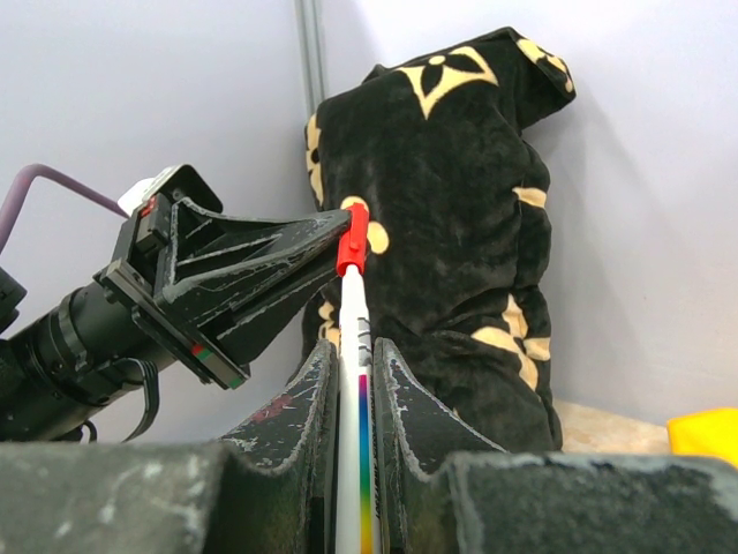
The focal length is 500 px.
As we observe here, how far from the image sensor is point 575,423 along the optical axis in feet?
2.417

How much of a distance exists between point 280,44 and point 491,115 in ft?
1.311

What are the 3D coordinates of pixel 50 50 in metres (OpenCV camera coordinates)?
(-0.361, -0.257, 0.564)

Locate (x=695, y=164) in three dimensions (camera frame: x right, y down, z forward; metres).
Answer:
(0.413, -0.142, 0.620)

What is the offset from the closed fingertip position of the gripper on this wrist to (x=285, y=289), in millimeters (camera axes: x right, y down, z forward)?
(-35, -16, 74)

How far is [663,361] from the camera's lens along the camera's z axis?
698 millimetres

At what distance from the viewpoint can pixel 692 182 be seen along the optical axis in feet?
2.060

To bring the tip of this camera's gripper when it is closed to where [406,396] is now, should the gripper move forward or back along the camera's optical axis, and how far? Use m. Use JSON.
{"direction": "back", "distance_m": 0.053}

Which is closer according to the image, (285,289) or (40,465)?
(40,465)

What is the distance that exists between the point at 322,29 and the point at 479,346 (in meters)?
0.643

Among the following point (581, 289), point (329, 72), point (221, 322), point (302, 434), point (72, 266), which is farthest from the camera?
point (329, 72)

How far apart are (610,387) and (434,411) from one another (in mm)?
768

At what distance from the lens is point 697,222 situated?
2.081 ft

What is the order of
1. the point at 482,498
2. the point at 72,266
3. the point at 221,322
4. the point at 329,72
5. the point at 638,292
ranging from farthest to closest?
the point at 329,72, the point at 638,292, the point at 72,266, the point at 221,322, the point at 482,498

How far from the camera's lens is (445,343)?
57.8cm

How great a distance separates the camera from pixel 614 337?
28.83 inches

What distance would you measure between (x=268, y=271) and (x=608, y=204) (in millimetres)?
620

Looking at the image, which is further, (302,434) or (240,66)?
(240,66)

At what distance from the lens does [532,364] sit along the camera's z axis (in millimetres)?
627

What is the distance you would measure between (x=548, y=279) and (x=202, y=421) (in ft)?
1.932

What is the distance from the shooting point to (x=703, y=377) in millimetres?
672

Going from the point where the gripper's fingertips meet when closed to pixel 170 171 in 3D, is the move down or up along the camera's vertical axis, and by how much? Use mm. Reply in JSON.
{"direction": "up", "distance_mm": 90}

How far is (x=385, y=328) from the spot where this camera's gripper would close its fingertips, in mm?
440

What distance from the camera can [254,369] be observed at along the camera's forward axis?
86.7cm

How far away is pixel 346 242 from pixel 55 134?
537 millimetres

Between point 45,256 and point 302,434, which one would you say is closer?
point 302,434

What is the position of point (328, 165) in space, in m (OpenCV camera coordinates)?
(-0.059, -0.161, 0.723)
